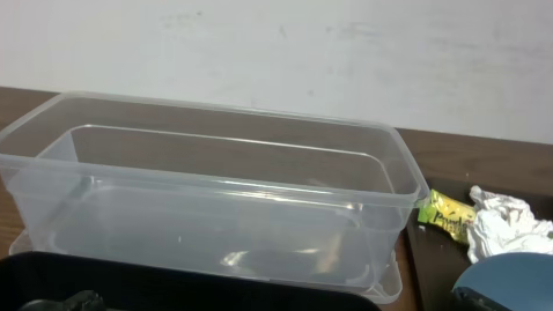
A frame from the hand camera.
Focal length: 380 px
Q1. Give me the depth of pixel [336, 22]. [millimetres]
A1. 556 mm.

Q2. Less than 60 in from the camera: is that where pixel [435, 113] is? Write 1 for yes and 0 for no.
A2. 1

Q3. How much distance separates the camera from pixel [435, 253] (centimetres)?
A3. 35.5 cm.

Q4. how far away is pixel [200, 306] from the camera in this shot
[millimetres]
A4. 264 mm.

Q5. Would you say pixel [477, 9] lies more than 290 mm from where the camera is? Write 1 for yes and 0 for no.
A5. 1

